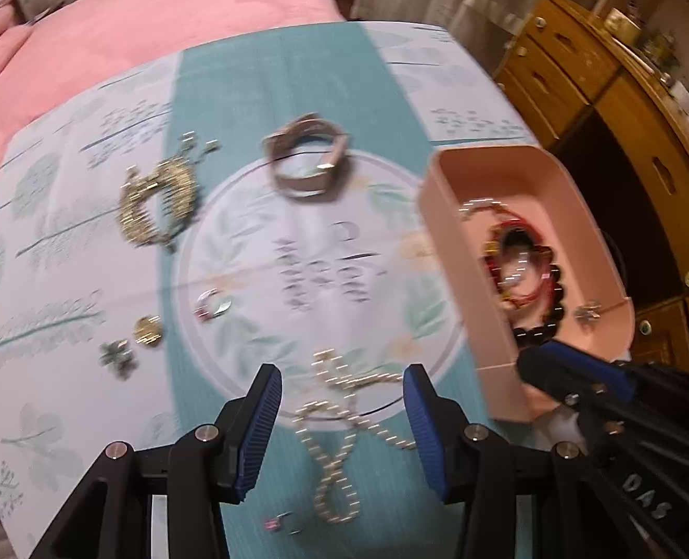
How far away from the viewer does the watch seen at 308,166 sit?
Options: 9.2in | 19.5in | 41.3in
9.2in
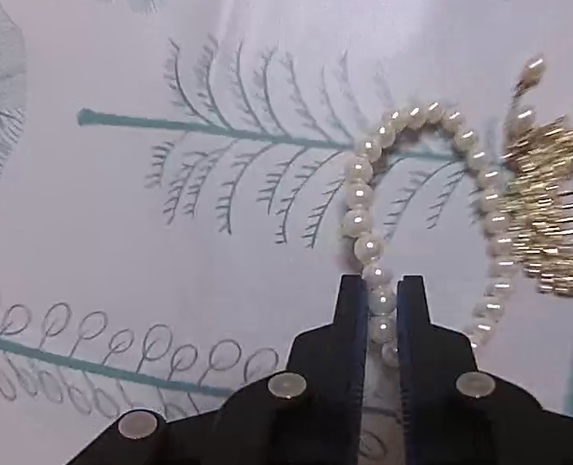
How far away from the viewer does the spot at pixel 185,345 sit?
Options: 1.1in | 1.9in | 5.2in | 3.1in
5.2in
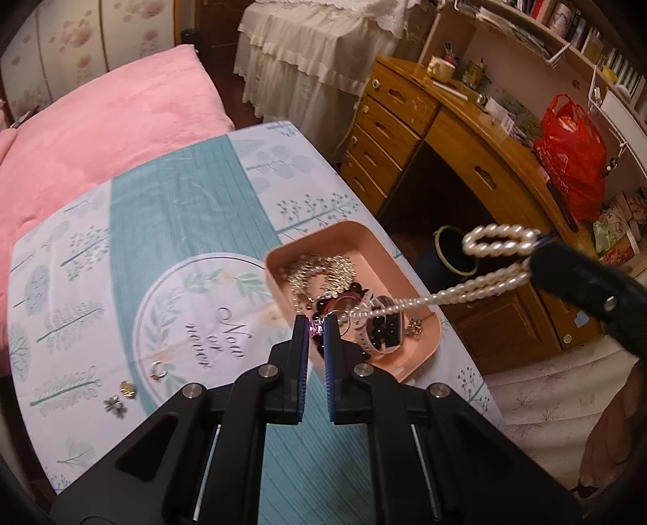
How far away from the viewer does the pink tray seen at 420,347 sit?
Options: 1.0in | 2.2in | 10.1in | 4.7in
10.1in
